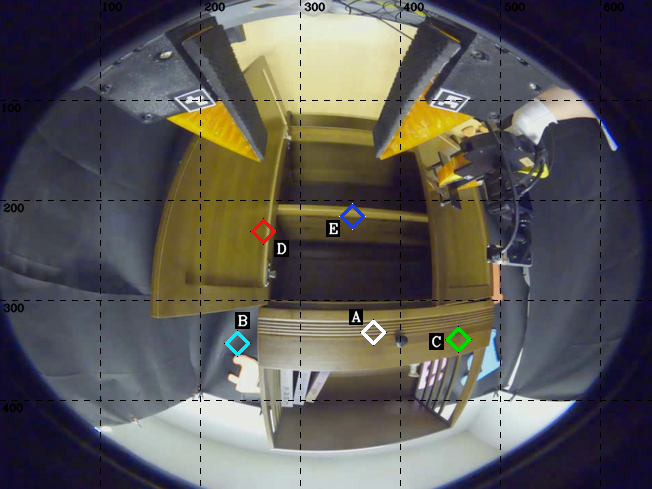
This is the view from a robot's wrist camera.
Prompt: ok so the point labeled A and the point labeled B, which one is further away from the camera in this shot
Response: point labeled B

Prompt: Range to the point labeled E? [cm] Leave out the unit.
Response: 51.6

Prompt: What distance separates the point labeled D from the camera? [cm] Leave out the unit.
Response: 39.6

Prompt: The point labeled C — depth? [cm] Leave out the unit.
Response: 39.8

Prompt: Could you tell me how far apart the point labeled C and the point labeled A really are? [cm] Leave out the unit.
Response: 22.7

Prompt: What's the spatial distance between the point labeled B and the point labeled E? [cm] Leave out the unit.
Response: 94.6

